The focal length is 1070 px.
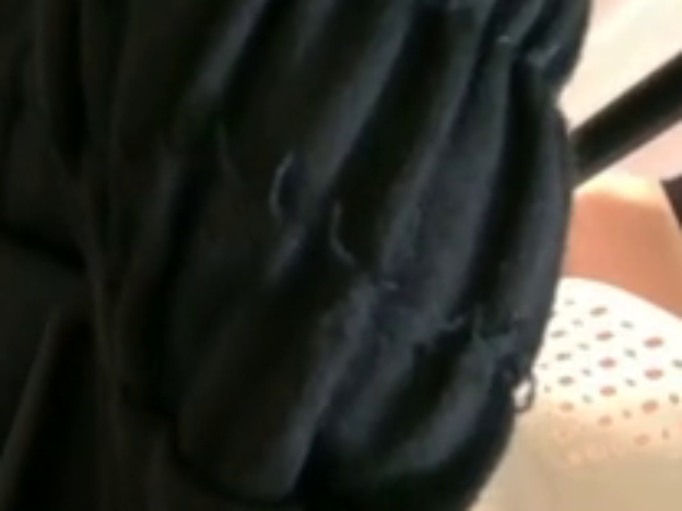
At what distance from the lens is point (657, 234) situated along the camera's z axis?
5.709ft

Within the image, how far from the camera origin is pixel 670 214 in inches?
69.49

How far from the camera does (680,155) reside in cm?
166.6

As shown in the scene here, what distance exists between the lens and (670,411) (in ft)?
4.236

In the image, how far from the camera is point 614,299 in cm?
121.6

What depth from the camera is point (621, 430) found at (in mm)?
1339

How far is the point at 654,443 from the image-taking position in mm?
1313

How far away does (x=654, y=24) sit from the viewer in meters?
1.022
